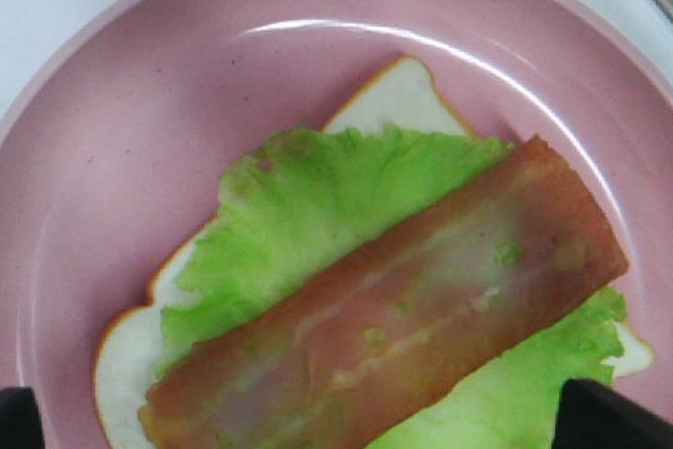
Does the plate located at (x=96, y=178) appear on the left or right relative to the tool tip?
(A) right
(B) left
(B)
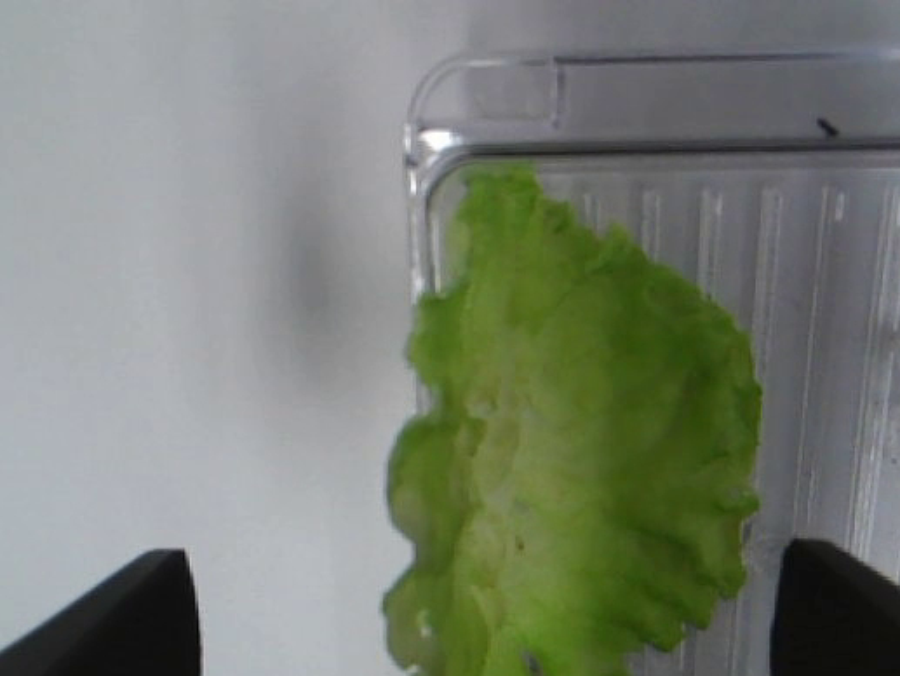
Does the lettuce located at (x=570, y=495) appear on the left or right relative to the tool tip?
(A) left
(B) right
(B)
